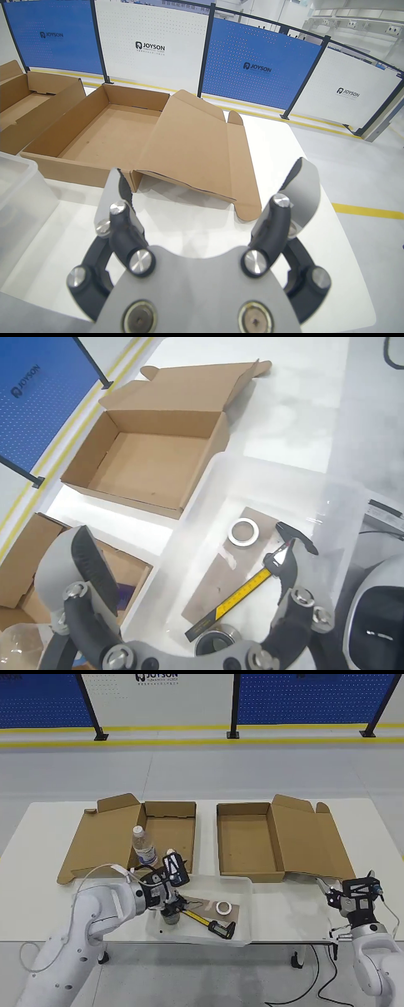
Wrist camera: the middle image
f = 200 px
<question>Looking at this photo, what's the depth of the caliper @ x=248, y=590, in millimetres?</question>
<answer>281</answer>
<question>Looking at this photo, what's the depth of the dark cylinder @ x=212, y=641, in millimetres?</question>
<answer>211</answer>
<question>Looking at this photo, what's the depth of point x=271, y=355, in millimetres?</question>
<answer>549</answer>
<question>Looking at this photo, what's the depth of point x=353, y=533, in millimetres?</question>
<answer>208</answer>
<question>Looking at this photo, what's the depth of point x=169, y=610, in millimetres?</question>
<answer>295</answer>
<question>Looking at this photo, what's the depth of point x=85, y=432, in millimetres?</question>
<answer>2118</answer>
